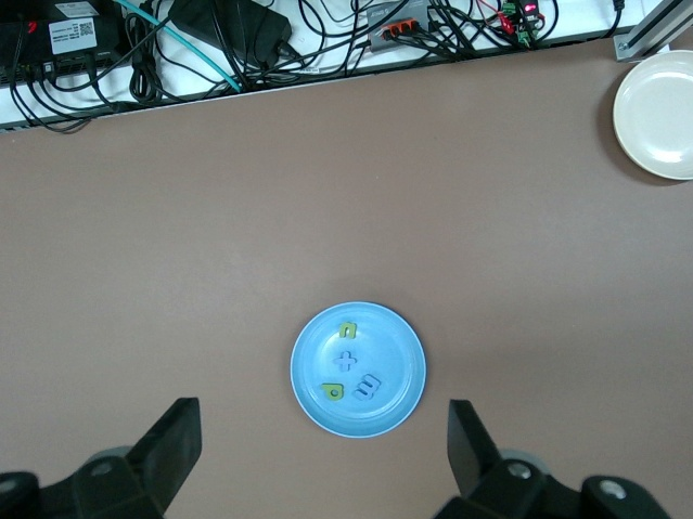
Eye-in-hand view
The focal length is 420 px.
The camera is separated from the blue plate at [401, 359] by 0.63 m.
As the crow flies, the blue plate at [401, 359] to the spot at [181, 258] is 0.38 m.
From the lens, the spot at [381, 184] is about 0.66 m away.
